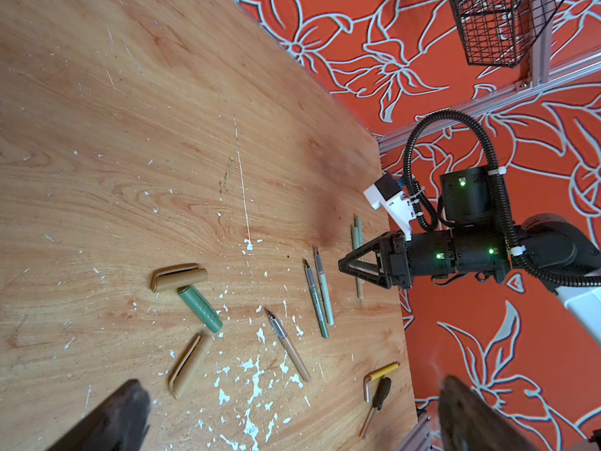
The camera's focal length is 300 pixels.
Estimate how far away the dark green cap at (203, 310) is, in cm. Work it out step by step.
Actual span: about 6.0 cm
Edge pixels: (183, 287), (220, 329)
Span in pixels = sqrt((220 - 183)^2 + (329 - 287)^2) = 56 px
Depth = focal length * actual span / span in pixels = 300 * 6.0 / 56 = 32.1 cm
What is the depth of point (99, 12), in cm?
28.9
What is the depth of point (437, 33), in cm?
59.3
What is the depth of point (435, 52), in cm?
63.8
